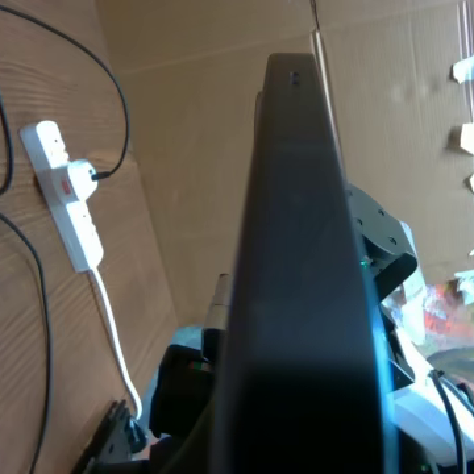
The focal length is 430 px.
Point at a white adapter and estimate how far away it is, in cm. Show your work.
Pixel: (65, 177)
Opposite edges: (44, 122), (100, 261)
Apparent span = √((100 - 44)² + (261 - 122)²) = 150 px
Actual span ≈ 20.3 cm
Distance from the camera = focal length × actual span / apparent span = 430 × 20.3 / 150 = 58.2 cm
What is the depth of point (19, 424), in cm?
42.7
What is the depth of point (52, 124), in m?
0.56
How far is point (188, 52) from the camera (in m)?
0.89
